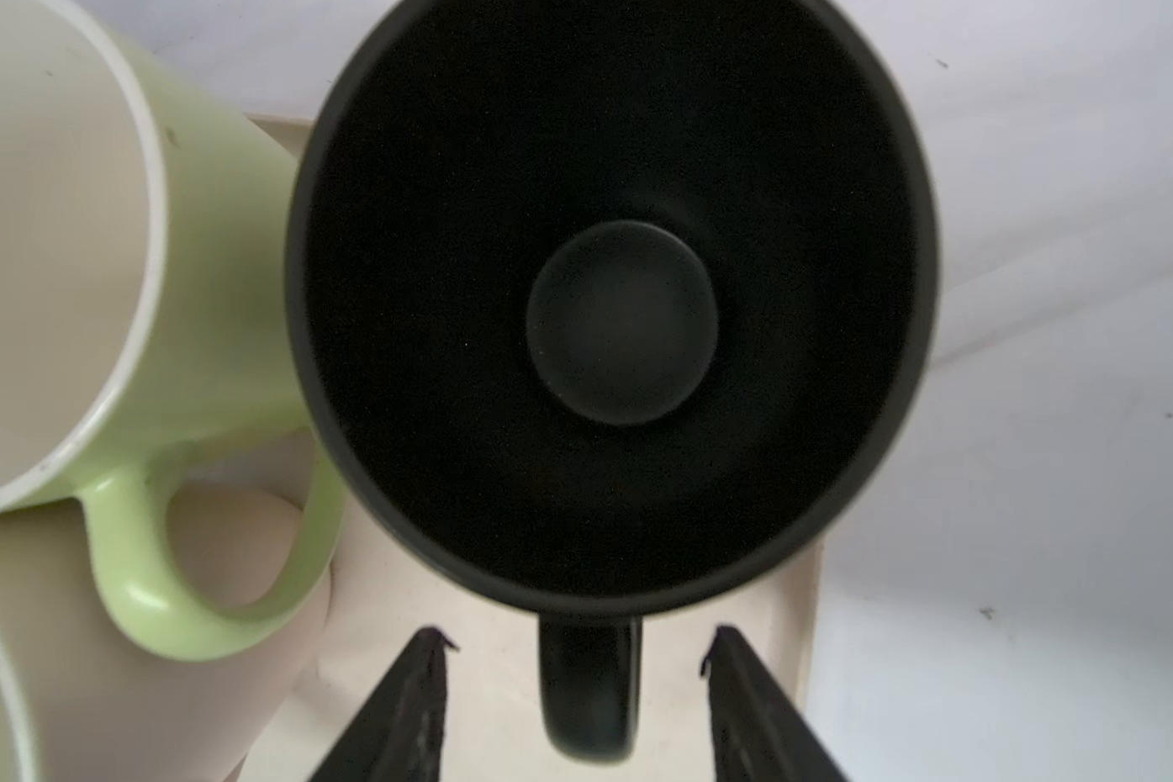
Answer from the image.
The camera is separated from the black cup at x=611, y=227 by 17.3 centimeters.
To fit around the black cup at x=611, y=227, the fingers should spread 8.9 centimeters.
